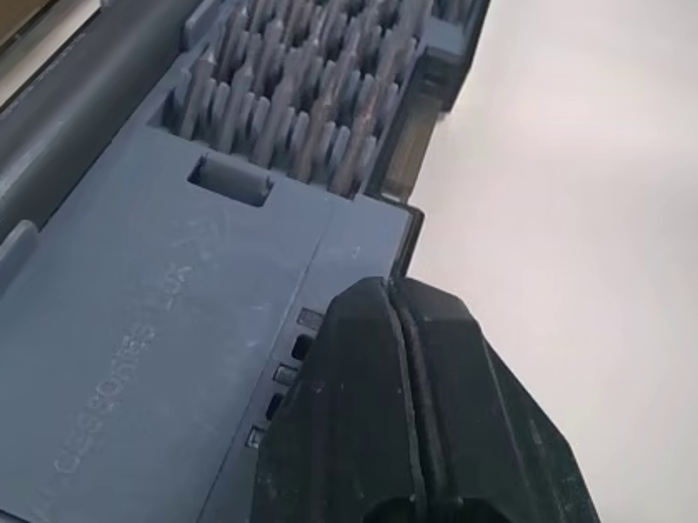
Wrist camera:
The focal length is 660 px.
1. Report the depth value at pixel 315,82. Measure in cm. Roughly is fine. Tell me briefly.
It's roughly 14 centimetres from the lens.
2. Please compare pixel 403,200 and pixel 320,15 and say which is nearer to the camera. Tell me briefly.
That's pixel 403,200.
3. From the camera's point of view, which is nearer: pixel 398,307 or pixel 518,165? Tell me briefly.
Pixel 398,307 is in front.
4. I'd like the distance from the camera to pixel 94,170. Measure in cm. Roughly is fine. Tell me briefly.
Maybe 11 centimetres.
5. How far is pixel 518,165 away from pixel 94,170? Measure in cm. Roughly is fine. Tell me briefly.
I'd say 9 centimetres.
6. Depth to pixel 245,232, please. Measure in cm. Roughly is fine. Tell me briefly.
Estimated at 11 centimetres.
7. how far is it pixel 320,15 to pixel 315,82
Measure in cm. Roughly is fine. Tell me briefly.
They're about 2 centimetres apart.
